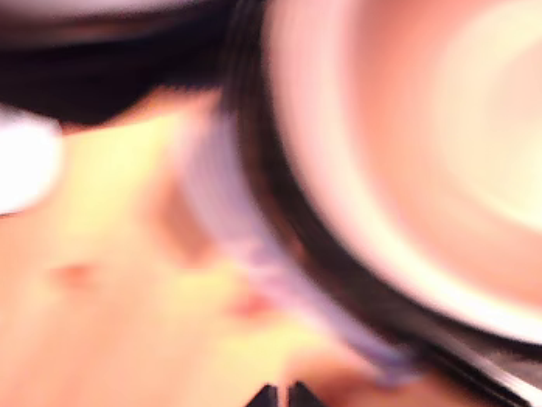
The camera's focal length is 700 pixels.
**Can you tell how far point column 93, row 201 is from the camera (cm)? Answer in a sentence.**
The depth of point column 93, row 201 is 44.4cm.

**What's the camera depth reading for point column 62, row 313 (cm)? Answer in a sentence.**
From the viewpoint of this photo, point column 62, row 313 is 44.0cm away.

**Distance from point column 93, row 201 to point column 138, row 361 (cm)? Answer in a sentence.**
The distance from point column 138, row 361 to point column 93, row 201 is 10.5cm.

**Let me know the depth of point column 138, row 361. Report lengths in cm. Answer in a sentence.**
The range from the camera to point column 138, row 361 is 42.2cm.

